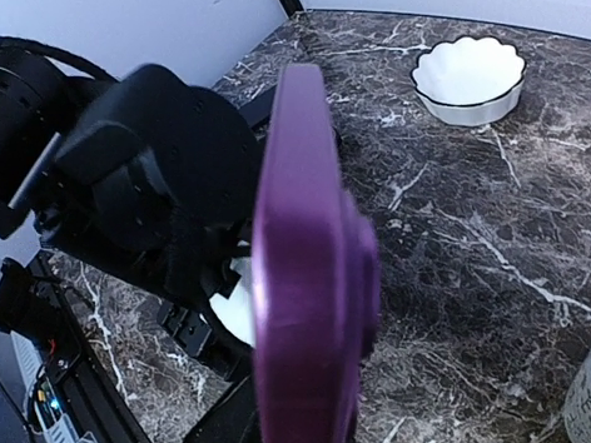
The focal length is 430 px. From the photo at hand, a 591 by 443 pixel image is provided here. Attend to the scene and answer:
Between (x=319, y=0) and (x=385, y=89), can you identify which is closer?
(x=385, y=89)

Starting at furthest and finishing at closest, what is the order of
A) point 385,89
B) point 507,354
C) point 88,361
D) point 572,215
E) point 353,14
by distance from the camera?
point 353,14 → point 385,89 → point 88,361 → point 572,215 → point 507,354

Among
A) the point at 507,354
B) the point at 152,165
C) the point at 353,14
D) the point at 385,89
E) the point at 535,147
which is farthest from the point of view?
the point at 353,14

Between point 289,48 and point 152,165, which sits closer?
point 152,165

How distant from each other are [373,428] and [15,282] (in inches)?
17.73

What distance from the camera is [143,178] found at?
0.483ft

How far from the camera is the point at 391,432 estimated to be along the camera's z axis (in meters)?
0.306

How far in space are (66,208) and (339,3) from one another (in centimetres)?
75.7

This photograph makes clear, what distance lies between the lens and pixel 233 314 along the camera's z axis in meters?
0.240

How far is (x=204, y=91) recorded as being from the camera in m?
0.162

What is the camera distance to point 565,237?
33.3cm

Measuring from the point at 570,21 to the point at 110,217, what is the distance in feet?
2.039

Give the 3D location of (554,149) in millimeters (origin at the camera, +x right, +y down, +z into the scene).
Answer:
(270, -73, 388)

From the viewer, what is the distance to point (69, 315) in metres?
0.549

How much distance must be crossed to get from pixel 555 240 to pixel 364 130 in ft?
0.888

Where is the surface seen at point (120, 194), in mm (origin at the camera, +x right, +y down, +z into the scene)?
(-68, -10, 157)

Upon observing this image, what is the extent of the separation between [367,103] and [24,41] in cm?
44.9

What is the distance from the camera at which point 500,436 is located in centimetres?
26.7

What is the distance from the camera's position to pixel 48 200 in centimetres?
18.0

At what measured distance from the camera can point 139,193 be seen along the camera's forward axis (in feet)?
0.495

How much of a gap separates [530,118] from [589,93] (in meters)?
0.088

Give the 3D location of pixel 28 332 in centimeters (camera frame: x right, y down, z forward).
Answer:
(-36.1, 15.2, 49.1)

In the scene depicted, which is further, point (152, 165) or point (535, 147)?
point (535, 147)
